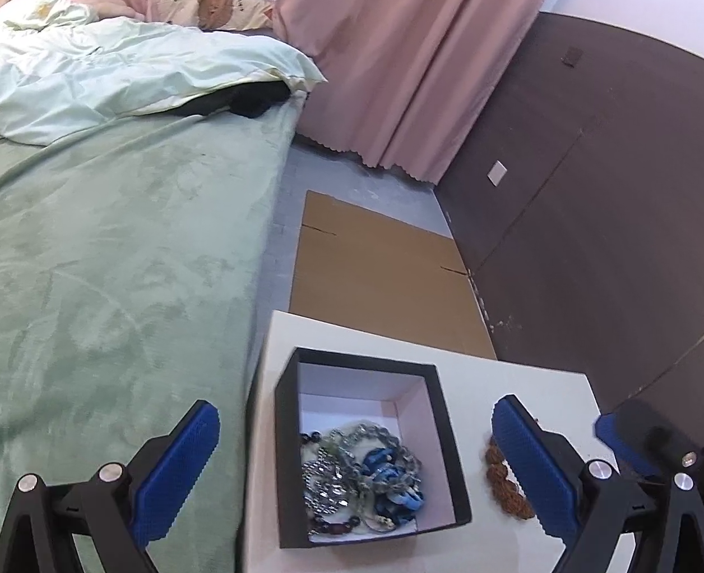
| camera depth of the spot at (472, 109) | 1439 millimetres |
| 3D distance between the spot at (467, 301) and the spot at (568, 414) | 907 millimetres |
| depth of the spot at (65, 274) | 224 millimetres |
